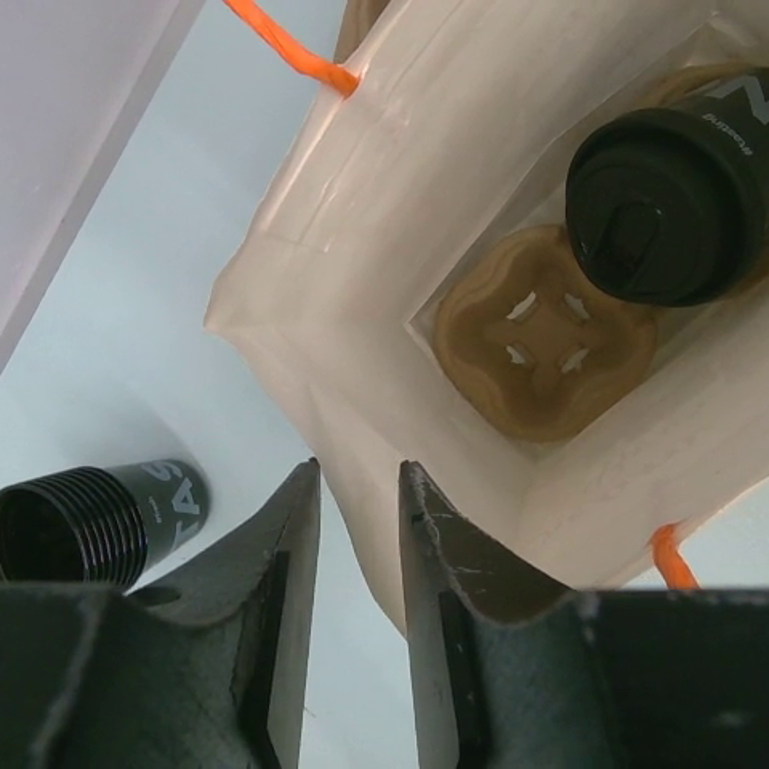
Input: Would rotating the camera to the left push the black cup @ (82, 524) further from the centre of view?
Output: No.
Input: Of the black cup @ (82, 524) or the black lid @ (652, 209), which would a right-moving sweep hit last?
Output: The black lid.
